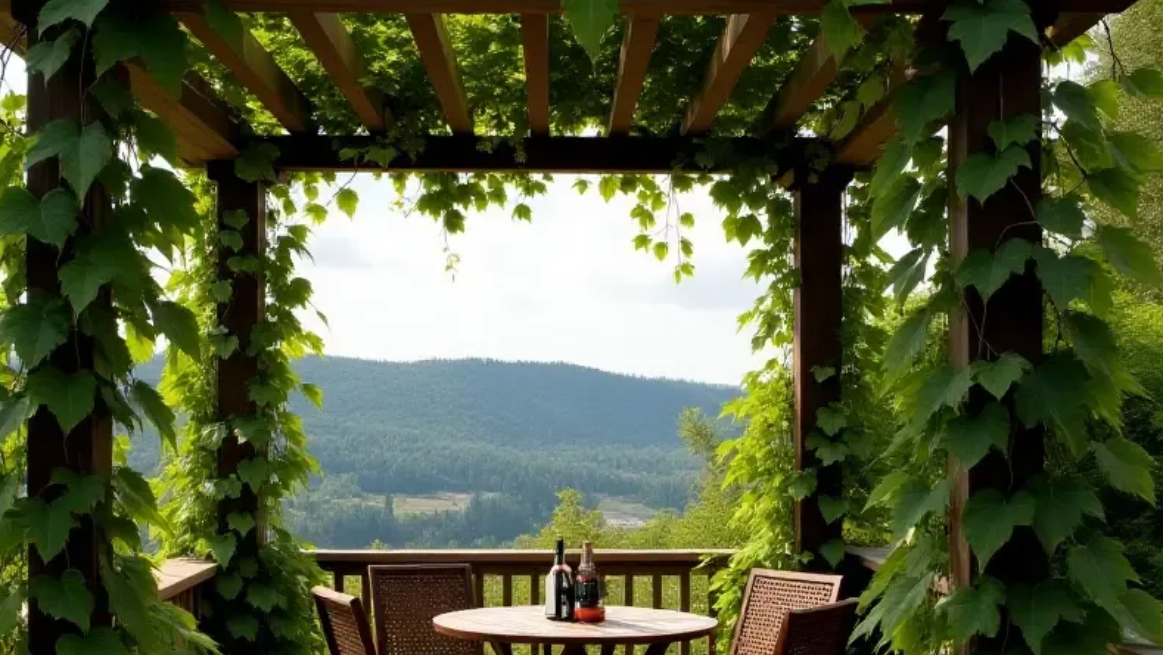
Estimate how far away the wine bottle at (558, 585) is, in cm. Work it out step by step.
Opposite edges: (561, 538), (559, 620)
Real size ≈ 32.2 cm
Size in pixels = √((561 - 559)² + (620 - 538)²) = 82 px
Focal length ≈ 1360 px
Distance from the camera = focal length × real size / size in pixels = 1360 × 32.2 / 82 = 534.0 cm
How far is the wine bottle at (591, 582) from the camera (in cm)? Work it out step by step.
Opposite edges: (589, 542), (589, 623)
Real size ≈ 31.7 cm
Size in pixels = 623 - 542 = 81 px
Distance from the camera = focal length × real size / size in pixels = 1360 × 31.7 / 81 = 532.2 cm
